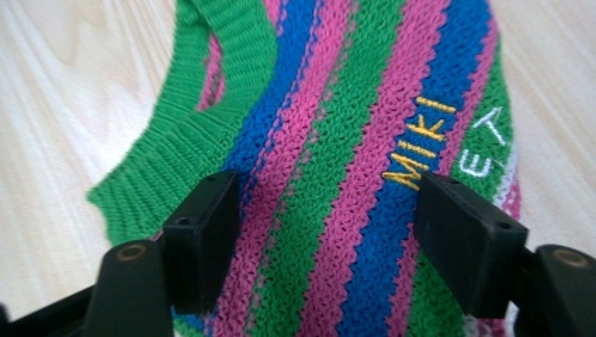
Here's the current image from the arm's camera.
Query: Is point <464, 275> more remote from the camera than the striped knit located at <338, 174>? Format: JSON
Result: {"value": false}
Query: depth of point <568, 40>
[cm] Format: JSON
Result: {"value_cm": 12.7}
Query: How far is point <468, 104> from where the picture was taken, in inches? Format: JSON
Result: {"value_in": 3.6}
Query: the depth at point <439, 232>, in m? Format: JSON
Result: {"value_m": 0.079}
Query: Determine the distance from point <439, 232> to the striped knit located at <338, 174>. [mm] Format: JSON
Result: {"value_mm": 32}
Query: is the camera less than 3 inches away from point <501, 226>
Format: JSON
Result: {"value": true}
